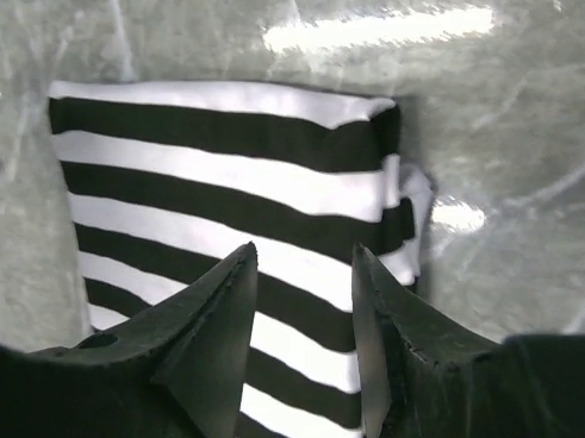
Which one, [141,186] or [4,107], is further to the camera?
[4,107]

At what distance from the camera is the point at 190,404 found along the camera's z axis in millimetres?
80

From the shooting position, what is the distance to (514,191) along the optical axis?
6.77 inches

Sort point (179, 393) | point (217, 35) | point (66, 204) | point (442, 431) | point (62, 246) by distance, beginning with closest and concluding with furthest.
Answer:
point (442, 431) → point (179, 393) → point (217, 35) → point (66, 204) → point (62, 246)

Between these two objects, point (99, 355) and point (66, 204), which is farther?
point (66, 204)

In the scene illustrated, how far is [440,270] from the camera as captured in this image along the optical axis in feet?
0.66

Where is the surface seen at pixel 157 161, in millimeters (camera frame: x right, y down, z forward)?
(-68, -30, 241)

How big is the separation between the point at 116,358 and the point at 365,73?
15.7 cm

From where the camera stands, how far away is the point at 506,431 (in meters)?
0.04

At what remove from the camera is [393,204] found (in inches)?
6.97

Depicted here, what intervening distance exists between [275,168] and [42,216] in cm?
24.4

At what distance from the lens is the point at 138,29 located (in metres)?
0.25

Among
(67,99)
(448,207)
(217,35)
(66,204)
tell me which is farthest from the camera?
(66,204)

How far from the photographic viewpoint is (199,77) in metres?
0.23

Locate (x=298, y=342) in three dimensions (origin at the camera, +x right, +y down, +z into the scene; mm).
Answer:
(3, 55, 214)

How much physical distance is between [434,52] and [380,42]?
0.072 ft

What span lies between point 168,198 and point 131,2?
4.09 inches

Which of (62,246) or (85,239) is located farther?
(62,246)

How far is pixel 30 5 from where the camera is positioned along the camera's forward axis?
0.29 m

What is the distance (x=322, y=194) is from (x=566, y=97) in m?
0.09

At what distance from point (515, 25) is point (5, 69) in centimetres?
32.7

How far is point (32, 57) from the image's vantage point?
30.5 cm

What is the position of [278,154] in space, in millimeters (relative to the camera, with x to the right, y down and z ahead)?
(-6, -28, 200)
